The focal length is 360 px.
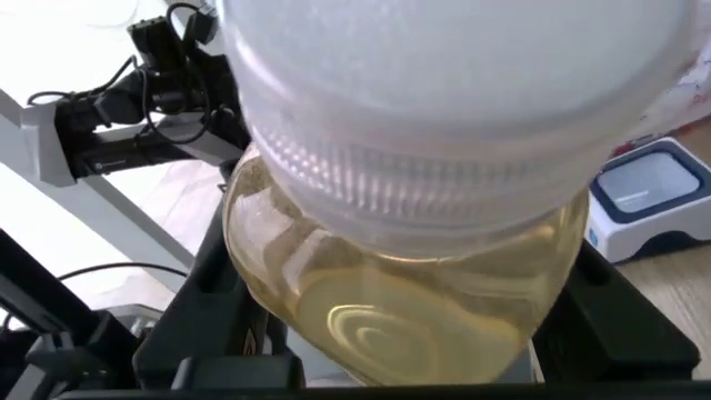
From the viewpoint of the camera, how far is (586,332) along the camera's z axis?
70mm

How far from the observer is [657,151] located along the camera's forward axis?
38.8 cm

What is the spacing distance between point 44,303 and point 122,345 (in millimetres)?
91

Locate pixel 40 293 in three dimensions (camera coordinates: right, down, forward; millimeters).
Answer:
(-277, 82, 318)

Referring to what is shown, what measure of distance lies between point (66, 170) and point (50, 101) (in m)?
0.094

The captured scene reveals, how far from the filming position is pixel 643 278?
0.362m

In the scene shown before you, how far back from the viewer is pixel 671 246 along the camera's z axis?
350mm

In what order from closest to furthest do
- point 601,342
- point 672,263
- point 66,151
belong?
point 601,342 < point 672,263 < point 66,151

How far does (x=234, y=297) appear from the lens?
0.077 m

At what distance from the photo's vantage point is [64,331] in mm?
341

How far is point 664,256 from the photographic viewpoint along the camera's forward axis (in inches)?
14.49

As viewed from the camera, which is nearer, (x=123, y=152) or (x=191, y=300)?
(x=191, y=300)

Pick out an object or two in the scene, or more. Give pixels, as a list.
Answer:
- bottle (411,289)

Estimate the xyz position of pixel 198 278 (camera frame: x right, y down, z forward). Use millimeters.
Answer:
(-35, 17, 82)

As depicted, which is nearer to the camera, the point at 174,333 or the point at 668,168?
the point at 174,333

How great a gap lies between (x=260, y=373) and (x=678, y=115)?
512 mm

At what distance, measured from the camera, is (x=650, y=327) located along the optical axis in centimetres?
6.9
